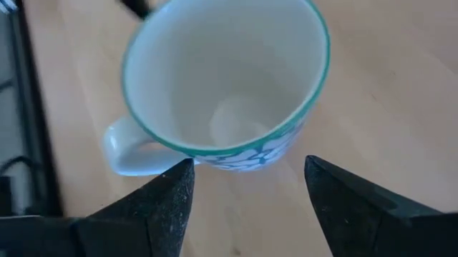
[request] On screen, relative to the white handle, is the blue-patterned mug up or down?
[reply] up
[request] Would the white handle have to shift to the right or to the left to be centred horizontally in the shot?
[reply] right
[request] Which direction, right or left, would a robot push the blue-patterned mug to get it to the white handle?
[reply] left
